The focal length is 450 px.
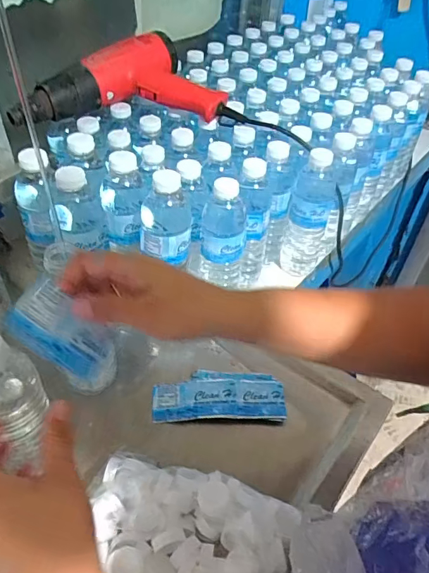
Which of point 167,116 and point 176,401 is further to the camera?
point 167,116

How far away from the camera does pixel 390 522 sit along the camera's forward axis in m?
0.247

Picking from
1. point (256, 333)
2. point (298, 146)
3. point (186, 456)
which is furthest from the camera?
point (298, 146)

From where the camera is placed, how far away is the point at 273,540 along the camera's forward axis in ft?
1.331

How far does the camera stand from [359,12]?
46.33 inches

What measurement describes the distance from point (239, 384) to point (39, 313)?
0.288 meters

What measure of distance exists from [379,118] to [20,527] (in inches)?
28.67

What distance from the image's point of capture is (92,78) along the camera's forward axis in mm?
648

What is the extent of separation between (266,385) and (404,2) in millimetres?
996

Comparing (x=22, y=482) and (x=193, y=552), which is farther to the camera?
(x=193, y=552)

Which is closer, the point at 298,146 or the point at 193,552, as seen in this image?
the point at 193,552

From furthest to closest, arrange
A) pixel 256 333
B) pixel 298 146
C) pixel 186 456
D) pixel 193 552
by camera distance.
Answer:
pixel 298 146 → pixel 186 456 → pixel 193 552 → pixel 256 333

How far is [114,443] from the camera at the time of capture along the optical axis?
1.642 feet

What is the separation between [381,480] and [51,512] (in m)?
0.199

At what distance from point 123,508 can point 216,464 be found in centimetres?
13.2

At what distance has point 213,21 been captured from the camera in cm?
90.5

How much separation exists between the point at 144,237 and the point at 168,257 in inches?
1.42

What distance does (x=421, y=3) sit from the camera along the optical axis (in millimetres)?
1078

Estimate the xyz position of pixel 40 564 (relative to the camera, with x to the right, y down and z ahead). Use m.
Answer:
(-0.095, 0.152, 0.241)

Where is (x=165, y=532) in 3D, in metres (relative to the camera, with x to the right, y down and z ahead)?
(-0.045, 0.226, 0.408)

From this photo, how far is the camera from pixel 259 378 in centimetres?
55.3

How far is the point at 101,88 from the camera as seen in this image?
0.658m

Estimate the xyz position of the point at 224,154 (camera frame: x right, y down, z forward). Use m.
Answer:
(0.014, -0.178, 0.617)
